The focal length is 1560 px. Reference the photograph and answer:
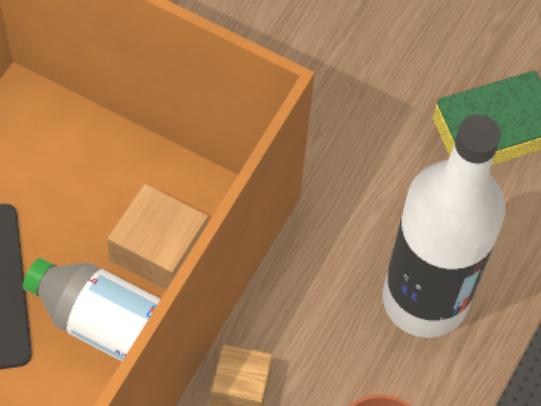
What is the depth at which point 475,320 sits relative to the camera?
1.346 metres

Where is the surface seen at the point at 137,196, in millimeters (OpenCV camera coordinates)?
(-113, -6, 1336)

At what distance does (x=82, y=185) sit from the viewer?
1.386 metres

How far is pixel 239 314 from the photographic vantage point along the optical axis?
4.401ft

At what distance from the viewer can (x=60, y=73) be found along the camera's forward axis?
4.617 feet

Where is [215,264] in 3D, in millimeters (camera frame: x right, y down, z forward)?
(-41, 47, 1186)

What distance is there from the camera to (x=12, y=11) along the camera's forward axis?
4.430 feet

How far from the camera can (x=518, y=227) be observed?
138.6 centimetres

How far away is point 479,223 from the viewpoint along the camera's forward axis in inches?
45.53

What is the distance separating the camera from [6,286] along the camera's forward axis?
1.333m

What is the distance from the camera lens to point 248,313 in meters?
1.342

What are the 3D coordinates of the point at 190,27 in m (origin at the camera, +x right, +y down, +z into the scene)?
(-0.062, -0.136, 1.215)
